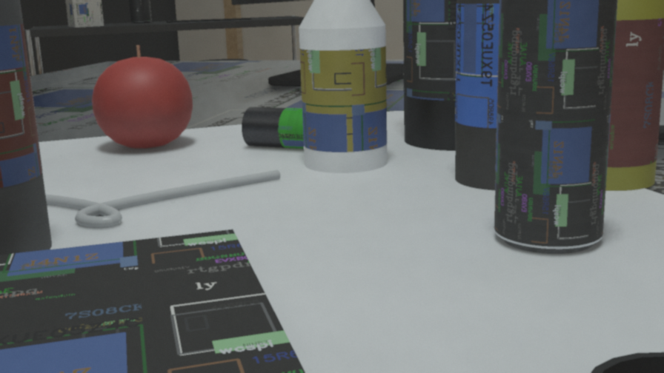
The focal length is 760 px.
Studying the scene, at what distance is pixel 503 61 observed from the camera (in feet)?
1.178

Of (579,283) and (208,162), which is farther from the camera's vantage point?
(208,162)

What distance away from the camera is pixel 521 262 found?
357mm

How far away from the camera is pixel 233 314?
11.30 inches

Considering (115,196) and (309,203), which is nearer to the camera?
(309,203)

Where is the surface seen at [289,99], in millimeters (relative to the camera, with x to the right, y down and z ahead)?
(-51, -104, 911)

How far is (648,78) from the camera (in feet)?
1.493

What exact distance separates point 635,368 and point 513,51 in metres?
0.162

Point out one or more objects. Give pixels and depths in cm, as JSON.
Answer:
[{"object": "battery", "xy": [273, 127], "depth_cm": 61.2}]

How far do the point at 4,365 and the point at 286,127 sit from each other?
1.239 ft

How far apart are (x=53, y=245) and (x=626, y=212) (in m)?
0.314

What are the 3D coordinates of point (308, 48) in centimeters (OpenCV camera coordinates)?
(-1.6, -9.6, 52.7)

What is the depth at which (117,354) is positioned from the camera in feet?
0.849

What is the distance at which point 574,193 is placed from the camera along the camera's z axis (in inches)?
13.95

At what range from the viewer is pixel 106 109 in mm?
609

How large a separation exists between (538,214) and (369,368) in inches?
5.42

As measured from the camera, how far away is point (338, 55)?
517mm

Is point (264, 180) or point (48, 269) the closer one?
point (48, 269)
